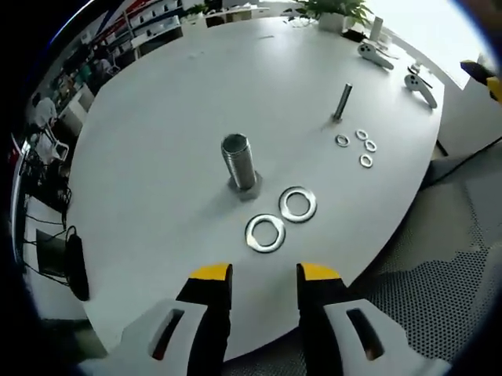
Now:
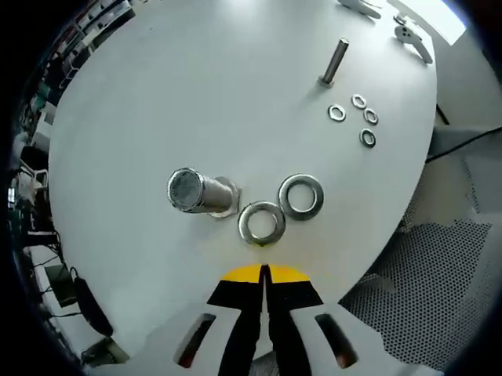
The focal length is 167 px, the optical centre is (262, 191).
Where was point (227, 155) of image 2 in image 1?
[253, 159]
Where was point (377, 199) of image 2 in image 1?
[373, 210]
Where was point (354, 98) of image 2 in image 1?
[358, 132]
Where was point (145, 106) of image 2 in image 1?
[192, 113]
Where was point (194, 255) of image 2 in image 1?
[205, 231]
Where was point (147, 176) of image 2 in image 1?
[183, 163]
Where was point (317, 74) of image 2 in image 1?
[330, 111]
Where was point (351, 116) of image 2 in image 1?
[354, 144]
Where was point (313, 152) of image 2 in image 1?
[319, 166]
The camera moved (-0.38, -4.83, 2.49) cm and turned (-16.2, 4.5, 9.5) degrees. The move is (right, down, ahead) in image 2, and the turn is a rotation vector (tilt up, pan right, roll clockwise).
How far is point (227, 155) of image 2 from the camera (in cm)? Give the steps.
Match in image 1: (253, 159)
Lens distortion: small
Corrected for the turn = (253, 159) rotated by (16.2, -4.5, -9.5) degrees = (228, 109)
Disparity in y = 109 − 155 = -46 px
Pixels from centre = 109 − 191 = -82 px
Depth = (focal length × move down − pixels from centre × move ahead) / disparity = (167 × (-4.83) − (-82) × 2.49) / (-46) = (-806.61 − (-204.18)) / (-46) = -602.43 / (-46) = 13.1 cm
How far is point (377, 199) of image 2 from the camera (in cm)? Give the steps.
Match in image 1: (373, 210)
Lens distortion: too large to triangulate
Estimated depth ≈ 12.8 cm
